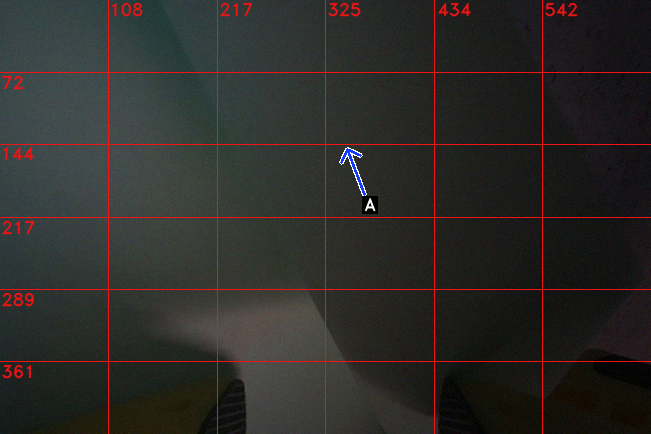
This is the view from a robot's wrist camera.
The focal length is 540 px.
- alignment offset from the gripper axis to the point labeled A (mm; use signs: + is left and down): [-1, -45]
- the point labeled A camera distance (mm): 75
